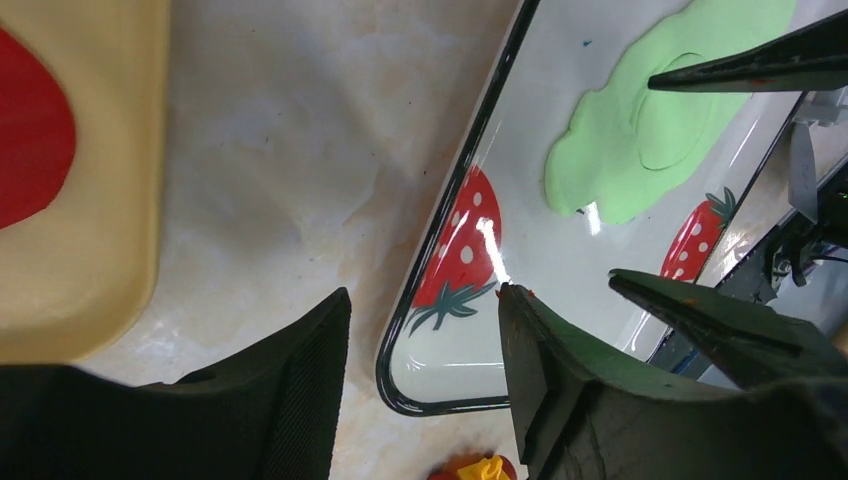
1. is the red disc at (x=30, y=129) left of the jaws
(Y/N)
Y
2. How far in front of the end effector tip, along its axis, is the red disc at (x=30, y=129)? (Unit: centimetres) Just the number.
1.0
